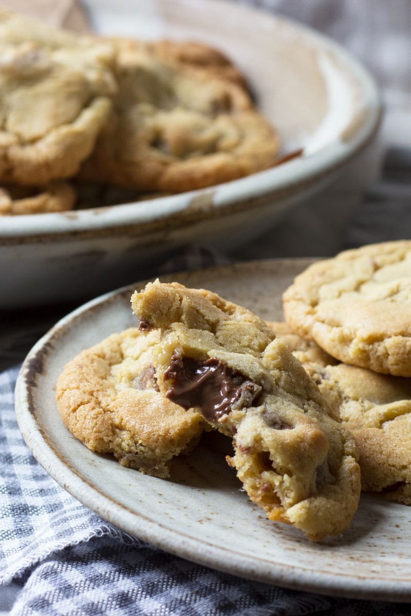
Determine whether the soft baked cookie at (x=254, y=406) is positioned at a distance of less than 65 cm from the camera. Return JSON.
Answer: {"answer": true}
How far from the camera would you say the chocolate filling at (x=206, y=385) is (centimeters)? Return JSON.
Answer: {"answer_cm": 27.1}
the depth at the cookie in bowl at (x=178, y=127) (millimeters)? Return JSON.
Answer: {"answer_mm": 439}
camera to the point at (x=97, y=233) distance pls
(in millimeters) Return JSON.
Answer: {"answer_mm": 368}
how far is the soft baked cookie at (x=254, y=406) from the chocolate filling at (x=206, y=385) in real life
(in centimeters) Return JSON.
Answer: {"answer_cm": 1.3}
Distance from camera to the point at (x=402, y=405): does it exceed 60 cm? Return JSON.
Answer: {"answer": false}
